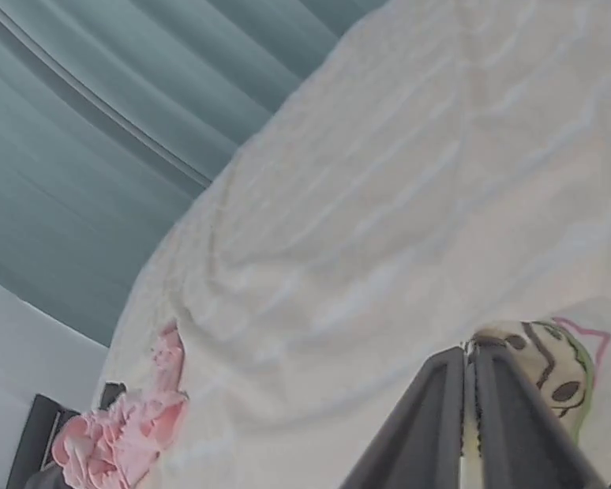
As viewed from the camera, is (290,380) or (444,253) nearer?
(444,253)

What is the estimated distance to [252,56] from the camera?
1.264 meters

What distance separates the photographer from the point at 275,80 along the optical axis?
4.301 ft

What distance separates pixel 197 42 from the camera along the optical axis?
49.32 inches

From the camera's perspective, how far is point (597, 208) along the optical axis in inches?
6.72

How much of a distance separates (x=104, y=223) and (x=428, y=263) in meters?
1.867

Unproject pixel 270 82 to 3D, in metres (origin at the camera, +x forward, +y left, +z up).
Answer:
(1.321, 0.136, 0.518)

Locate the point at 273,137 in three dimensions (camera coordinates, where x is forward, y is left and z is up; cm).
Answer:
(92.3, 7.7, 23.3)

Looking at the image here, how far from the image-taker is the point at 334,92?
713 millimetres

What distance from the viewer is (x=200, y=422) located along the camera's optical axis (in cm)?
48.1

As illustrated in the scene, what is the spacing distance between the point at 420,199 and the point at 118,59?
4.520ft

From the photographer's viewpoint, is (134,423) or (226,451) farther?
(134,423)

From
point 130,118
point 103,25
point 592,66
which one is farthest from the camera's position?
point 130,118

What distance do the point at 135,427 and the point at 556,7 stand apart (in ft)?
2.378

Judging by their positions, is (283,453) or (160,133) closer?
(283,453)

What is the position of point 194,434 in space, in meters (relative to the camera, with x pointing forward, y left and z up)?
(0.487, 0.135, -0.217)

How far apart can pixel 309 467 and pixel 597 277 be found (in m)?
0.224

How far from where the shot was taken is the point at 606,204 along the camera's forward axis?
0.167 meters

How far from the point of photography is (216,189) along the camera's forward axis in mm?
1135

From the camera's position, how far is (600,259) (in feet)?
0.527

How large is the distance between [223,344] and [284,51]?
101.4 centimetres

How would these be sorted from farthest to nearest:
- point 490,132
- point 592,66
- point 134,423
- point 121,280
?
point 121,280 > point 134,423 > point 490,132 > point 592,66

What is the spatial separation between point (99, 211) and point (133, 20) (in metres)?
0.865
